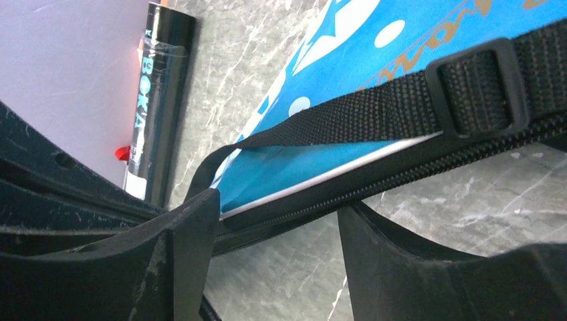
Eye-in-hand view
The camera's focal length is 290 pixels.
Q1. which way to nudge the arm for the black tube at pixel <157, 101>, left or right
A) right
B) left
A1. B)

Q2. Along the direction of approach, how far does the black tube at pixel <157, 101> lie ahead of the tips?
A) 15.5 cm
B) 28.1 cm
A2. B)

